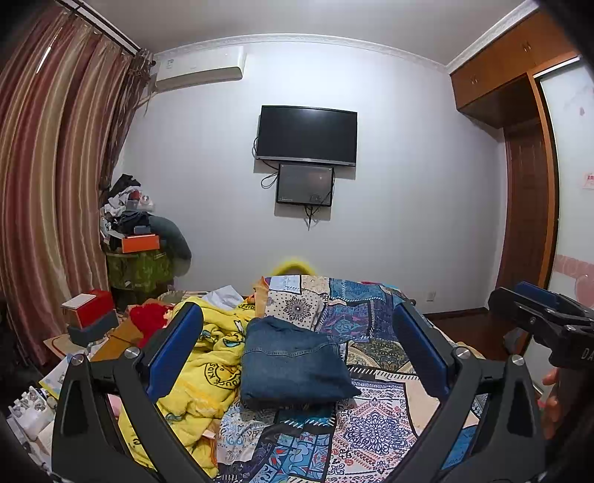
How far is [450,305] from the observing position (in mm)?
1864

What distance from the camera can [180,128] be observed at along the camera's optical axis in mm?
1607

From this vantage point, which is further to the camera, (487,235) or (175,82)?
(487,235)

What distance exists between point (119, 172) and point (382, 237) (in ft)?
8.088

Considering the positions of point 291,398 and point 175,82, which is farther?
point 175,82

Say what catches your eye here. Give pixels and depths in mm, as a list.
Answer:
- yellow blanket [208, 371]: 463 mm
- bed [374, 427]: 318 mm

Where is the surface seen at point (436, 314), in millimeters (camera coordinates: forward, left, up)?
(1867, -1376, -730)

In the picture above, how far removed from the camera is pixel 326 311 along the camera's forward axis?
85.4 cm

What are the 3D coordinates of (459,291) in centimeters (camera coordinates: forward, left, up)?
(184.3, -164.4, -52.3)

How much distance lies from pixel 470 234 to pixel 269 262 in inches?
75.23

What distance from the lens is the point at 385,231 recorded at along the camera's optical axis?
1743mm

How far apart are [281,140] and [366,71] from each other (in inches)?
41.28

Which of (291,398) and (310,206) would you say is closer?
(291,398)

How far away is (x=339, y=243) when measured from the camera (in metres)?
1.757

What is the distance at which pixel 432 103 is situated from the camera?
1.575 m

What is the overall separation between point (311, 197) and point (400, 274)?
1003 millimetres

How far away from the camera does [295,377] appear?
1.373 ft

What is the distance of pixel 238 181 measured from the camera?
1679 millimetres
